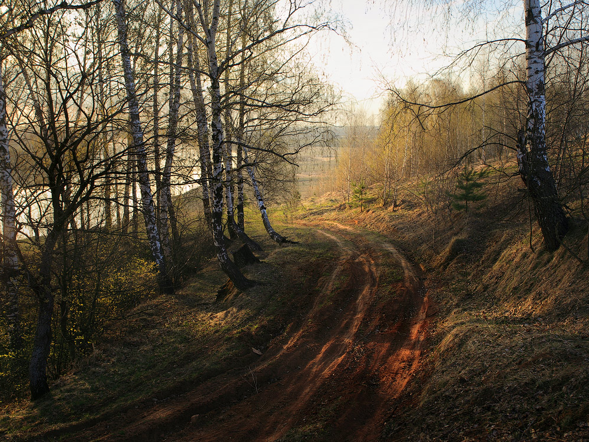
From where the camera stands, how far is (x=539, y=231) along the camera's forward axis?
8.97 meters

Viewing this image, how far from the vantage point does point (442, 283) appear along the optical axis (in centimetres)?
1080

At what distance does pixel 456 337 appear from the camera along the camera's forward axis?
6.64 m

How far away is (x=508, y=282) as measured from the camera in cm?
862

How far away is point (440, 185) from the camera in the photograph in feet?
55.3

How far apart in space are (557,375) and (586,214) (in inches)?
209

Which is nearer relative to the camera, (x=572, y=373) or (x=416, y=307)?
(x=572, y=373)

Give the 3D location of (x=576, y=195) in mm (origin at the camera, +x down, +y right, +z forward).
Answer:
(-672, 7397, 8800)

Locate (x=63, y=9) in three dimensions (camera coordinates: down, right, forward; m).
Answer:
(-3.67, -3.99, 5.94)

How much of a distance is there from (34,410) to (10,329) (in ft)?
8.59

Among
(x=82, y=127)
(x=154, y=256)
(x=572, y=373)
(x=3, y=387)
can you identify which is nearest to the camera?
(x=572, y=373)

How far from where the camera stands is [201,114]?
1164 centimetres

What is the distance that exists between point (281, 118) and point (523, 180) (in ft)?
22.7

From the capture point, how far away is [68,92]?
5628 mm

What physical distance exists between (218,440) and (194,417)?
0.73m

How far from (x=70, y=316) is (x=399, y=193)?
23222 millimetres

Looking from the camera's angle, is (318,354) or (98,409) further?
(318,354)

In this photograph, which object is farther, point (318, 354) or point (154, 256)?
point (154, 256)

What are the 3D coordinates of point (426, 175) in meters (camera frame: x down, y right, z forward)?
(-3.60, 10.51, 26.97)

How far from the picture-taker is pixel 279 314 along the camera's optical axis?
30.6ft

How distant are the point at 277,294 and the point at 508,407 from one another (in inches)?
286

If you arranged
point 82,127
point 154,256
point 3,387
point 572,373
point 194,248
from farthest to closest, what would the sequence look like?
point 194,248 → point 154,256 → point 3,387 → point 82,127 → point 572,373

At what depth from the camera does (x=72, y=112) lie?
10710 millimetres
